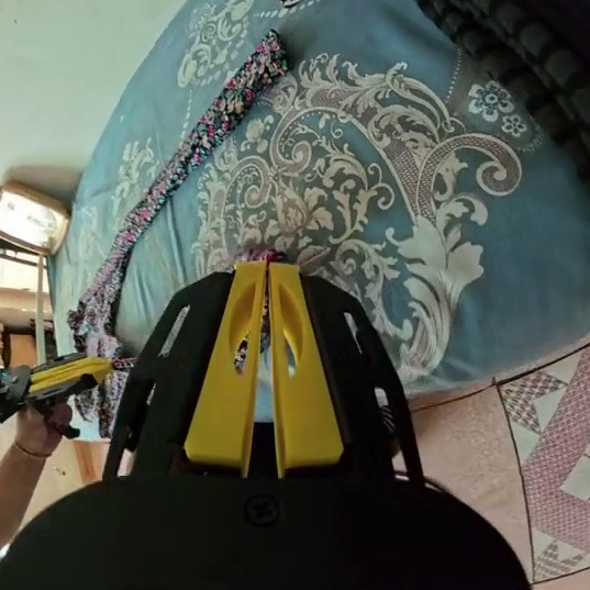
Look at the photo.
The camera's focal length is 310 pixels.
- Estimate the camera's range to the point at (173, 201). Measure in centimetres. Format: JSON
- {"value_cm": 55.8}
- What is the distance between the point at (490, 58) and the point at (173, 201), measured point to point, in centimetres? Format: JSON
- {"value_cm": 55.4}
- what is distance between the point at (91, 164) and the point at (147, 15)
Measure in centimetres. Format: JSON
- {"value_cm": 63.4}
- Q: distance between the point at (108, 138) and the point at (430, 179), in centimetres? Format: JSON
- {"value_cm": 111.4}
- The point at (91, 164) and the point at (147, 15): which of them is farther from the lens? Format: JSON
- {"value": "point at (91, 164)"}
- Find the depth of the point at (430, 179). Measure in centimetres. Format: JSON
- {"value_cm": 25.4}
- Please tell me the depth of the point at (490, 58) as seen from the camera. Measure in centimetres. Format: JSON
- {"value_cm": 17.8}
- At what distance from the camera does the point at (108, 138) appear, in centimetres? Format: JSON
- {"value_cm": 89.3}
